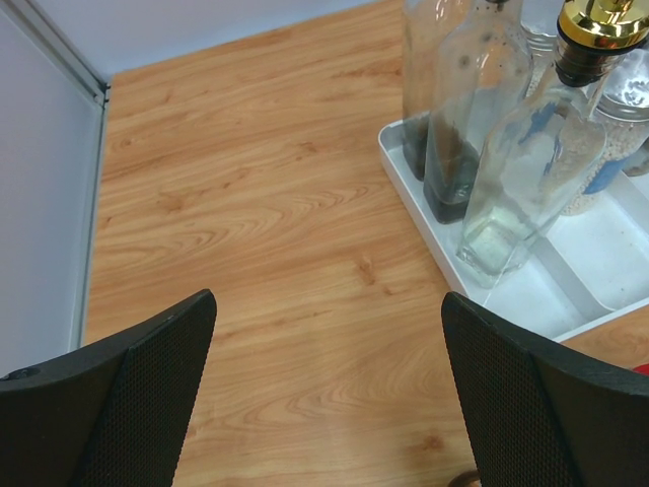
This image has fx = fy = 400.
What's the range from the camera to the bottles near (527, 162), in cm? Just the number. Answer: 22.6
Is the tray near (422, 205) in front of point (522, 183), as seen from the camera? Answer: No
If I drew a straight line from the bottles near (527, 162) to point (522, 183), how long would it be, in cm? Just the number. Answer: 1.6
